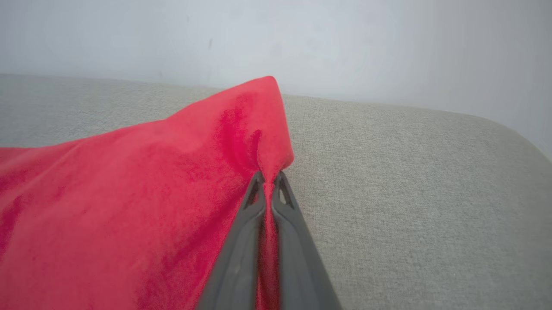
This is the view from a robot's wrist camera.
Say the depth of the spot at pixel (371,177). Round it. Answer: Around 18 cm.
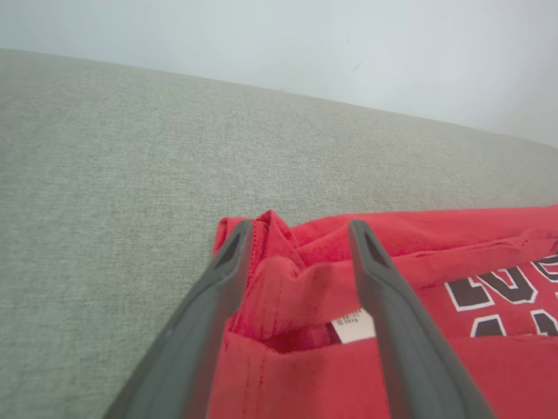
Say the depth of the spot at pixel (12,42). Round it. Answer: Around 39 cm.
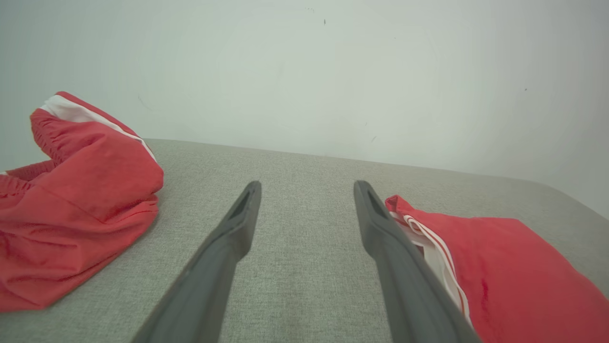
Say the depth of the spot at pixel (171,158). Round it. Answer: Around 36 cm.
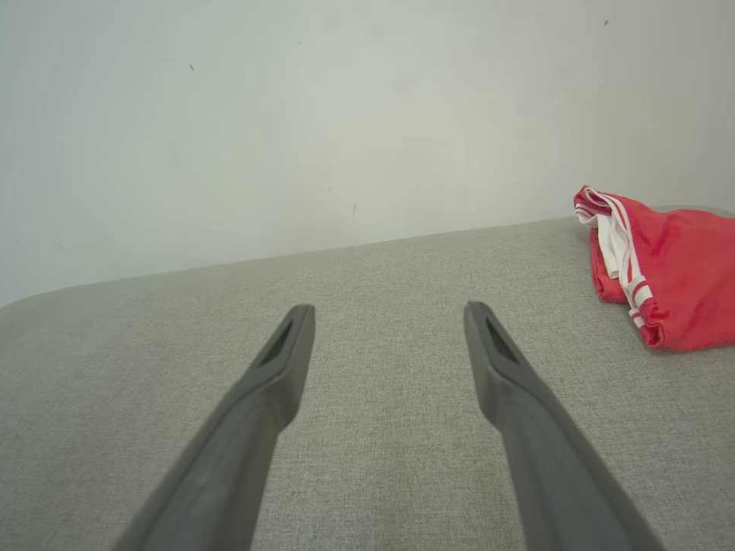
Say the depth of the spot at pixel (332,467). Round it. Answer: Around 21 cm.
